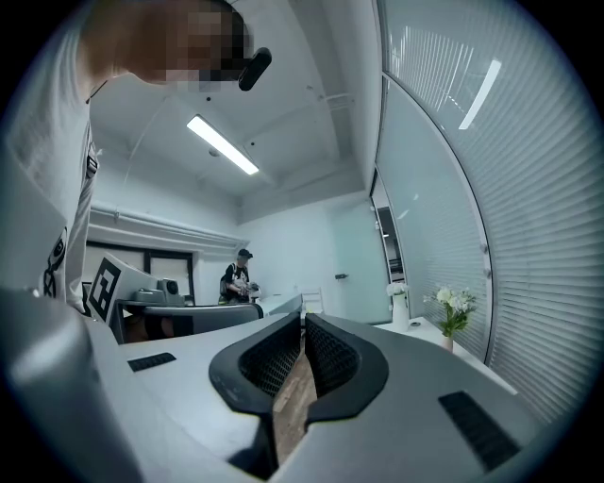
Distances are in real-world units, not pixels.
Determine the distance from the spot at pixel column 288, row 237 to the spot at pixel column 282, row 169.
5.1 feet.
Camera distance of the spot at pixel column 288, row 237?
9.5 feet.
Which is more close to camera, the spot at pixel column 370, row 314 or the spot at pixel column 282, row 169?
The spot at pixel column 370, row 314.
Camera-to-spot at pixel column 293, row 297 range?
7.6 feet.
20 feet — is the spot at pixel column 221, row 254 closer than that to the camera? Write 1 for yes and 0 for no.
1
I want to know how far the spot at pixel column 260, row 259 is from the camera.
10.0 feet.
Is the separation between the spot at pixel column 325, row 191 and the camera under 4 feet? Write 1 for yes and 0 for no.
0
